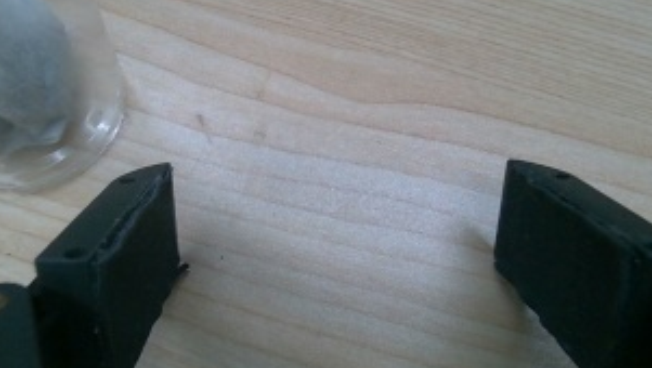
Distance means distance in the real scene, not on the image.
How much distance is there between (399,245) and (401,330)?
18 mm

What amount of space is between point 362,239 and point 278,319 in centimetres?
2.6

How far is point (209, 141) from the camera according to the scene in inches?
4.66

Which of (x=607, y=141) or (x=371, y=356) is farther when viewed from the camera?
(x=607, y=141)

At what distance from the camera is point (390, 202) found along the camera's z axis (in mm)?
113

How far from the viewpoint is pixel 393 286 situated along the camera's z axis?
0.105m

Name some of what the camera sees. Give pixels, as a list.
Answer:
- glass [1, 61]

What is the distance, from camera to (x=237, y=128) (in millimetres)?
120

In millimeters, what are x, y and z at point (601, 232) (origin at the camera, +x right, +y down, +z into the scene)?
(37, 7, 66)

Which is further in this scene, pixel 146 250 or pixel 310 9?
pixel 310 9

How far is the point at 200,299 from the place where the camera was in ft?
0.331

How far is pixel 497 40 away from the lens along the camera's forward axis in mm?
138

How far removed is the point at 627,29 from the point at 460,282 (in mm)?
98

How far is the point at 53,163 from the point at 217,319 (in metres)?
0.055

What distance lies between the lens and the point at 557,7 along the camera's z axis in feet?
0.477

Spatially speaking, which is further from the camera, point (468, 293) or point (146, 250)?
point (468, 293)

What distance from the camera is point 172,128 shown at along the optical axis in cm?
11.9

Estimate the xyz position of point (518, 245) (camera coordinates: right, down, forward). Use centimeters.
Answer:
(3.4, 1.1, 8.5)
